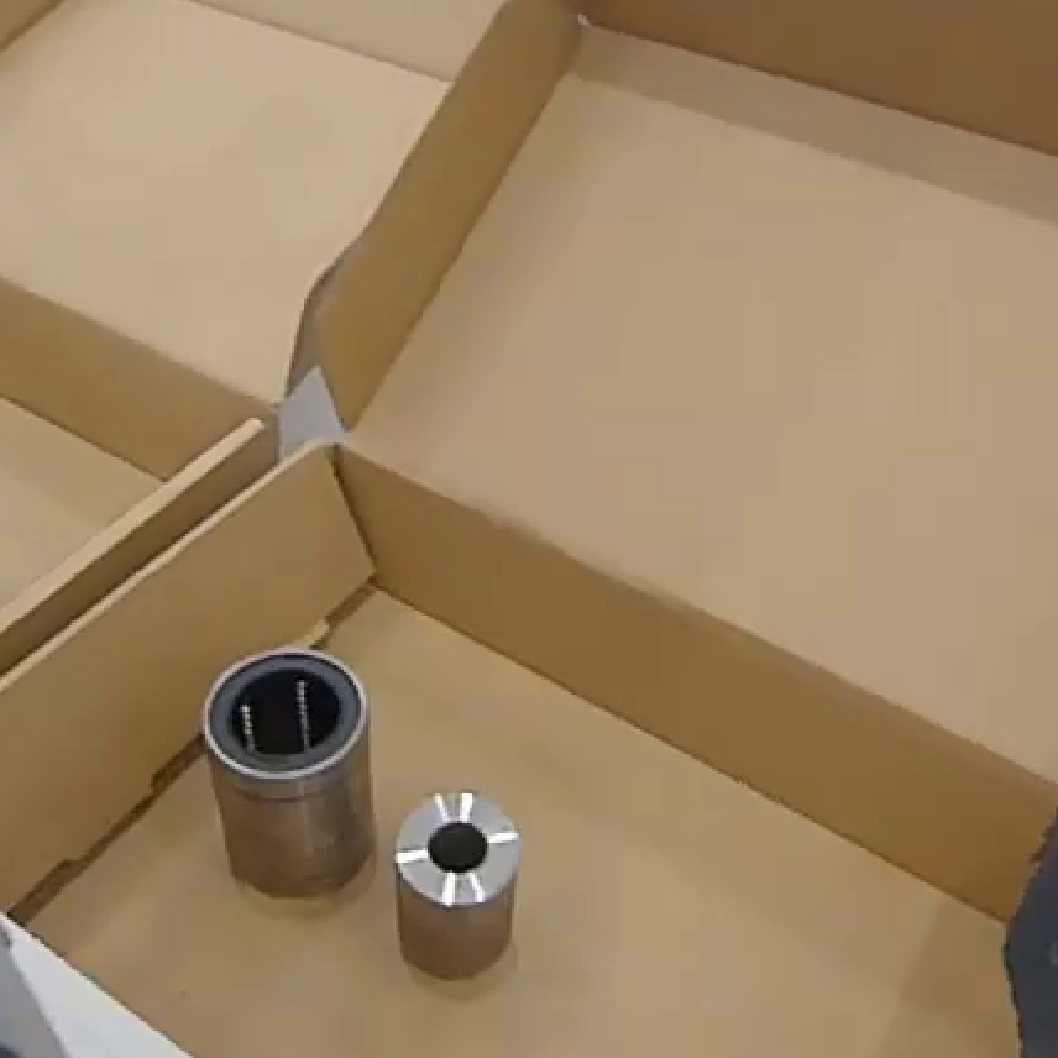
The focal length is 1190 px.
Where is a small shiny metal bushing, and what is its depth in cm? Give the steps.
Position in the image: (453, 851)
Endpoints: (457, 792), (457, 977)
Size in pixels = 977 - 792 = 185 px
Physical size: about 5.8 cm
Distance = focal length * physical size / size in pixels = 1190 * 5.8 / 185 = 37.3 cm
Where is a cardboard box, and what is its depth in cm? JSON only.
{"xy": [102, 144], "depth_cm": 57.8}
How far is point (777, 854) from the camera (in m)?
0.411
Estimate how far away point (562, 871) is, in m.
0.402
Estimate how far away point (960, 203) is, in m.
0.410
